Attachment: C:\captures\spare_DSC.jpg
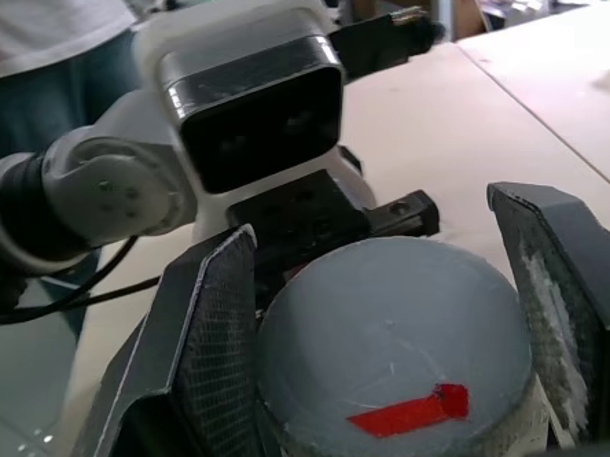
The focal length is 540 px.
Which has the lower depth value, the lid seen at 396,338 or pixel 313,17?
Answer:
The lid seen at 396,338
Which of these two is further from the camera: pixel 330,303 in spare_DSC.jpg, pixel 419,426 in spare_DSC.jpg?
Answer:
Pixel 330,303 in spare_DSC.jpg
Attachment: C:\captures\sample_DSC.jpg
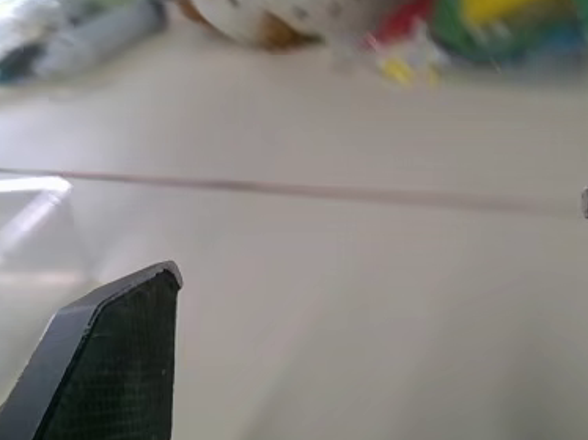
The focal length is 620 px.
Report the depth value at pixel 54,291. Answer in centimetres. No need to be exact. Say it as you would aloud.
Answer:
Twenty-seven centimetres
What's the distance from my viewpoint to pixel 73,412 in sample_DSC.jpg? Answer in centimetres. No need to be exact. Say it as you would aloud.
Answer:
Seven centimetres
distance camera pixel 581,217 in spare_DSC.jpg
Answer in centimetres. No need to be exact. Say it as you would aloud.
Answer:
Eight centimetres
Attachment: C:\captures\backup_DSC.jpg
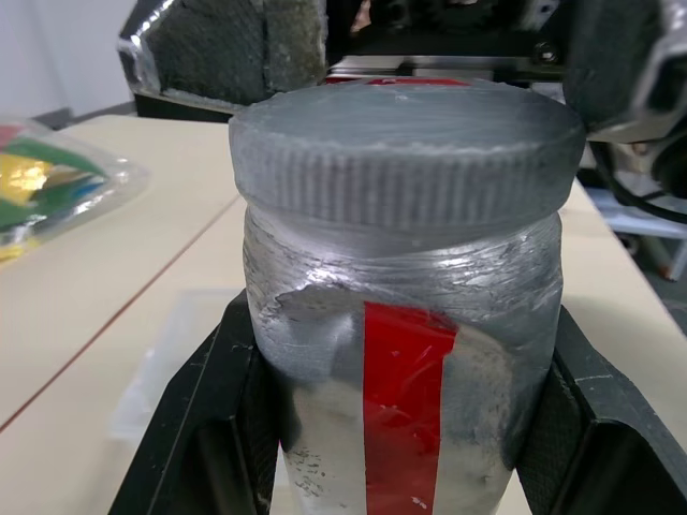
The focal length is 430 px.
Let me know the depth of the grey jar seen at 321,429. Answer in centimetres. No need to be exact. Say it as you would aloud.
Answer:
Seven centimetres
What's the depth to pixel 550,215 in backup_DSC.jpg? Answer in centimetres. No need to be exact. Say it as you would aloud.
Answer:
Six centimetres
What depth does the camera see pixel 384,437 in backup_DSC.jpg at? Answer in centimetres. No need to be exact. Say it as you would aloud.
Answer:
Six centimetres
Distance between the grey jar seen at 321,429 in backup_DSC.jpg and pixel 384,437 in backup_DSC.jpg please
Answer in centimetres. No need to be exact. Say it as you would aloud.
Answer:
One centimetre
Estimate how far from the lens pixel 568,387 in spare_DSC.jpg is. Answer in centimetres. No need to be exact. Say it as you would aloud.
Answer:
Seven centimetres
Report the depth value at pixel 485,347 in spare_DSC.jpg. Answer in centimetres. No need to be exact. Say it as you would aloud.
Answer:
Nine centimetres
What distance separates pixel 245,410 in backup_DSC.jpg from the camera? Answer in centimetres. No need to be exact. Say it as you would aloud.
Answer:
Six centimetres
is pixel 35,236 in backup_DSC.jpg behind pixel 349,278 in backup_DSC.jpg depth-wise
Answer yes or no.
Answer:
Yes
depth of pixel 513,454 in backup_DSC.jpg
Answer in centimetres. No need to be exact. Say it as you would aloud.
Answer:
Seven centimetres
